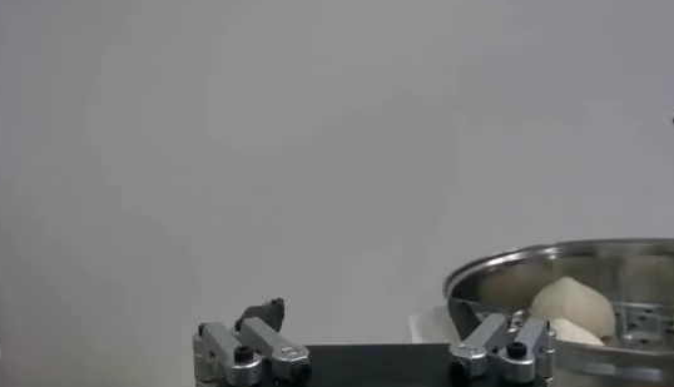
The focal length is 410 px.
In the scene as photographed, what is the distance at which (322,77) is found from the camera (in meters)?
0.65

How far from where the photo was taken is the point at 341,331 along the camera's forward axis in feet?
2.22

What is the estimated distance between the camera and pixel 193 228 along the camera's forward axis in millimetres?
661

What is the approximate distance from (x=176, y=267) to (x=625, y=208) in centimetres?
74.8

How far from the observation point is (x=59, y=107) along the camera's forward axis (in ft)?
2.12

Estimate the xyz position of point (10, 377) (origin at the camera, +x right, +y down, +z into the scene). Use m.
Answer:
(-0.539, 0.304, 0.674)

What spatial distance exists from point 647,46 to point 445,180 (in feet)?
1.26

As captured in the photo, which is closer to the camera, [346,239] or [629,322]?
[629,322]

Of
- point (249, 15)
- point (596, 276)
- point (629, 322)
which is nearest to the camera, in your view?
point (629, 322)

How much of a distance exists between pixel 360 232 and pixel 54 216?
0.49 m

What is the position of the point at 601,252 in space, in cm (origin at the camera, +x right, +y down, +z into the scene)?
(29.3, 6.5, 44.4)

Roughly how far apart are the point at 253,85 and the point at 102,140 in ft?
0.83

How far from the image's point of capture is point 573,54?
64.8cm

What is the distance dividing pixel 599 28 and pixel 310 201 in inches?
20.99

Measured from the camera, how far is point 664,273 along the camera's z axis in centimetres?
41.4

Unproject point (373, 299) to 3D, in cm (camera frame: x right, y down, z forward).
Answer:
(6.1, 17.6, 67.4)

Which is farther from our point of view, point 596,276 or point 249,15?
point 249,15

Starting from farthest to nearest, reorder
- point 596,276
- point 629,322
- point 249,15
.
1. point 249,15
2. point 596,276
3. point 629,322

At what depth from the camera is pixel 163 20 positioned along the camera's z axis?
64.0cm

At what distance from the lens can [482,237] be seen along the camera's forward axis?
0.67 metres

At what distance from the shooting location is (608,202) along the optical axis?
66.8cm

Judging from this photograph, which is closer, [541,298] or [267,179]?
[541,298]

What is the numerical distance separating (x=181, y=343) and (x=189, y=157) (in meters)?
0.31
